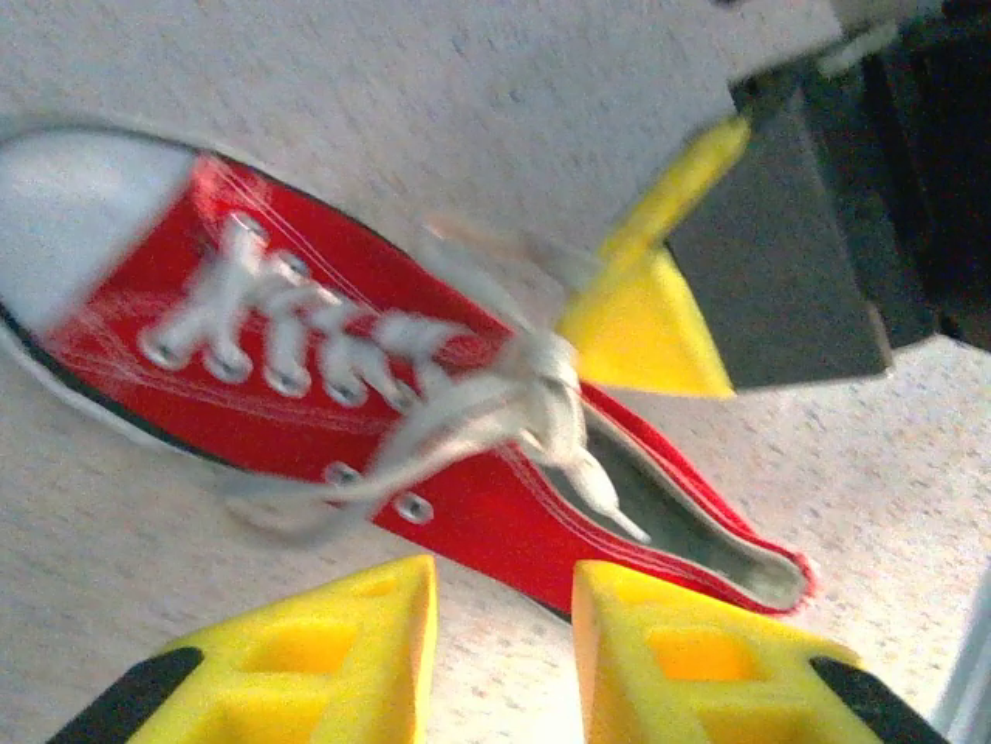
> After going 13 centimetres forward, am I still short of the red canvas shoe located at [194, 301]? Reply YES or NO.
NO.
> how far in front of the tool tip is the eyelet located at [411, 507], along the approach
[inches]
2.4 inches.
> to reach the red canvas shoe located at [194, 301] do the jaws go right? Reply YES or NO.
NO.
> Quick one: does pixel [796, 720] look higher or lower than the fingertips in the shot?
Lower.
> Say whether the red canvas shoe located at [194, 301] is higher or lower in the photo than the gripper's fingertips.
Higher.
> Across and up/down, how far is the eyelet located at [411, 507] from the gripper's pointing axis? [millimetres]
Left: 25 millimetres, down: 34 millimetres.
